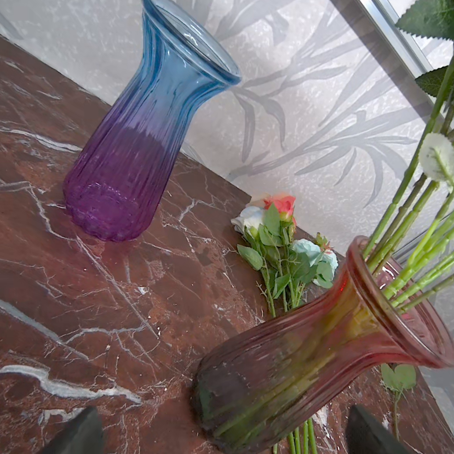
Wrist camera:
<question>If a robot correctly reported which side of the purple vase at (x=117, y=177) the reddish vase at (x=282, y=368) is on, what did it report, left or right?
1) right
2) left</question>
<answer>1)</answer>
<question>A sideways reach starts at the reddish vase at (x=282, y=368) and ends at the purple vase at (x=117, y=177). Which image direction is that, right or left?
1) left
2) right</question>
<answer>1)</answer>
